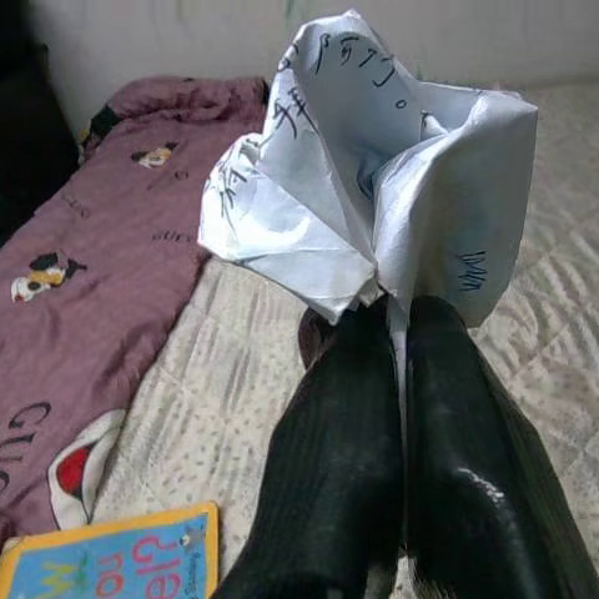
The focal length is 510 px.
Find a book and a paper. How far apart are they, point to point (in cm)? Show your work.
Book: at (157, 555), depth ≈ 44.0 cm
Paper: at (382, 181), depth ≈ 9.3 cm
Difference across the image ≈ 29.8 cm
Depth difference = 44.0 - 9.3 = 34.7 cm
Total distance = sqrt(difference across the image^2 + depth difference^2) = sqrt(29.8^2 + 34.7^2) = 45.7 cm
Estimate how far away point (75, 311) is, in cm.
73.4
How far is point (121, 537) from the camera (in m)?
0.46
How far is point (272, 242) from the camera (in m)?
0.08
